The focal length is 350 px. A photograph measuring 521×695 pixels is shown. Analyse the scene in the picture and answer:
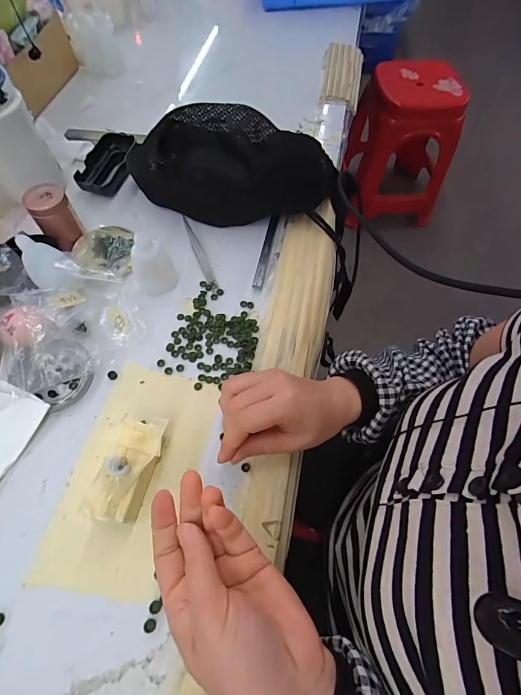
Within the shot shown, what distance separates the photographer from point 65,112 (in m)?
0.582

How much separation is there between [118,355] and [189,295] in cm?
10.5

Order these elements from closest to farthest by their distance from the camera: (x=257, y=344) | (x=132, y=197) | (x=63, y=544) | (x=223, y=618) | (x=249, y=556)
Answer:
(x=223, y=618), (x=249, y=556), (x=63, y=544), (x=257, y=344), (x=132, y=197)

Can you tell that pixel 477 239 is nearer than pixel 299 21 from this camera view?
No

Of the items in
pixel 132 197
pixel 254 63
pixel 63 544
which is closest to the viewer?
pixel 63 544

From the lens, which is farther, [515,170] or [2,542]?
[515,170]

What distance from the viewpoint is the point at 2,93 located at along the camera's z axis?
38.6 centimetres

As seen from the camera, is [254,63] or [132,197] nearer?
[132,197]

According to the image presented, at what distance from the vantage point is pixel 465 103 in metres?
1.167

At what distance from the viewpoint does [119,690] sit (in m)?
0.255

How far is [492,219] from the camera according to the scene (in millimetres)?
1782

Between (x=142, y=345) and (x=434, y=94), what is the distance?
4.604 feet

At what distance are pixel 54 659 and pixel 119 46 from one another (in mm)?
895

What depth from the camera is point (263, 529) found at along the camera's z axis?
0.304 meters

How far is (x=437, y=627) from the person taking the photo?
178 mm

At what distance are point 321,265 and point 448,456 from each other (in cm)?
27.7

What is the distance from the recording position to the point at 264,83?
3.258 feet

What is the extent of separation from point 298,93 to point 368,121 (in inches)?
21.61

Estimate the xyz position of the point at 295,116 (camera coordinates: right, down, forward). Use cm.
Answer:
(11.0, -72.9, 111.3)

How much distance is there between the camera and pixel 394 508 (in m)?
0.244

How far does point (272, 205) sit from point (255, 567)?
370mm

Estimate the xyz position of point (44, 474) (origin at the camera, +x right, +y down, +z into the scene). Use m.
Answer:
(-0.197, 0.116, 0.322)

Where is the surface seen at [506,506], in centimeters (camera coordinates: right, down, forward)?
(12.8, 8.3, 18.3)
